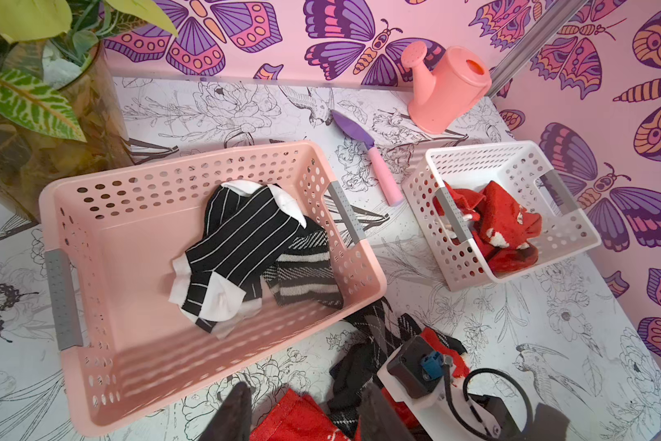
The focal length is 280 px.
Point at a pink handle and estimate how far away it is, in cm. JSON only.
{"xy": [391, 189], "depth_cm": 46.1}
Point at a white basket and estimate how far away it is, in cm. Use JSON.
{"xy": [511, 163], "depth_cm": 56.9}
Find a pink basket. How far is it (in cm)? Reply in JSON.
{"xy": [122, 220], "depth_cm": 32.9}
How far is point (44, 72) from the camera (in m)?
0.208
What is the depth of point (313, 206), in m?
0.401
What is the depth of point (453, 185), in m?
0.542
